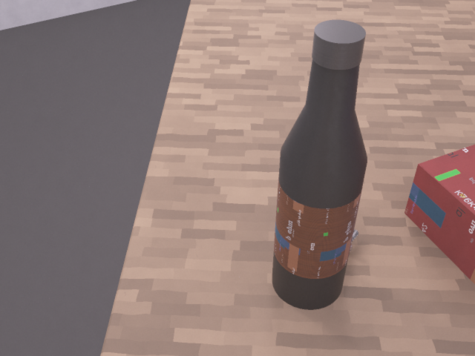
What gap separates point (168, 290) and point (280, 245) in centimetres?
10.9

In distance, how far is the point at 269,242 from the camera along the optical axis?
51.9 cm

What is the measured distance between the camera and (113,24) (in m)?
2.689

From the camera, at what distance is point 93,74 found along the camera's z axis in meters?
2.352

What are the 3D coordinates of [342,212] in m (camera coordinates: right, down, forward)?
(0.073, 0.024, 0.393)

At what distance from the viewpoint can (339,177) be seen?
0.371m

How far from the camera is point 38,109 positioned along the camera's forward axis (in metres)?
2.162

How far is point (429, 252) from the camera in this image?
0.510 m

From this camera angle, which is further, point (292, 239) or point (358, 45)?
point (292, 239)

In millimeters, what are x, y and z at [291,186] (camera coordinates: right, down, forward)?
(37, 6, 388)

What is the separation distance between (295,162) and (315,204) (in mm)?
33

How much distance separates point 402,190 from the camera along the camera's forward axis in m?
0.571

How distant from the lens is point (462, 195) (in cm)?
47.4

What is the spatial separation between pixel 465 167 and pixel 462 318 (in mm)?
131

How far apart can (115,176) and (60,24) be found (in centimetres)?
116.9

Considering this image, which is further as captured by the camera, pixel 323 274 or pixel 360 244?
pixel 360 244

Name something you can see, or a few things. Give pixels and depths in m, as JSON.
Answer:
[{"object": "bottle", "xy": [321, 174], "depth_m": 0.370}]

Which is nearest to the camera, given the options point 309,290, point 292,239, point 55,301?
point 292,239
